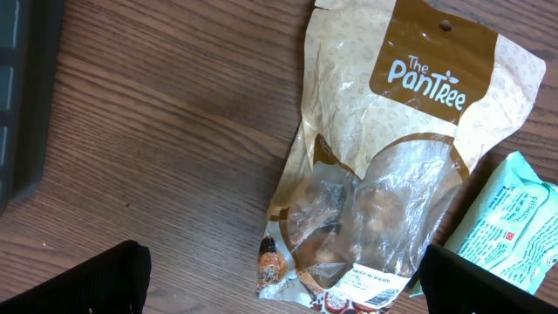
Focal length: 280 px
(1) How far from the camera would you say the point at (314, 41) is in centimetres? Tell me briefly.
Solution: 16.4 cm or so.
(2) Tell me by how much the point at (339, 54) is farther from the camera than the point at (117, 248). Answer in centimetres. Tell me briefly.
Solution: Around 7.5 cm deeper.
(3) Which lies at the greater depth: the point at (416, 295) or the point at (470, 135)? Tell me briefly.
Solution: The point at (416, 295) is further.
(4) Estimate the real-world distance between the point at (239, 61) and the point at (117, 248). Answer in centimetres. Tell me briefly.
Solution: It comes to 14.9 cm.
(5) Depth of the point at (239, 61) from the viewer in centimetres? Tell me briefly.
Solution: It's roughly 19.8 cm from the lens.
